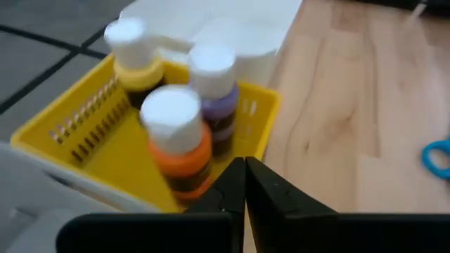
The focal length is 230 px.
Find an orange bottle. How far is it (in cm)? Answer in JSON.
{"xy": [179, 146], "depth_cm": 10.4}
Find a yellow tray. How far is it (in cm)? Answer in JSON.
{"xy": [63, 126], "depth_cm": 17.1}
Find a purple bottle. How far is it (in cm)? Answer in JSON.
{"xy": [215, 95], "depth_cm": 13.2}
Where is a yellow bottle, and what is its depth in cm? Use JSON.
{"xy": [136, 60], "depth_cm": 14.6}
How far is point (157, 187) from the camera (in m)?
0.183
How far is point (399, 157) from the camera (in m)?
0.205
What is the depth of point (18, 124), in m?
1.288
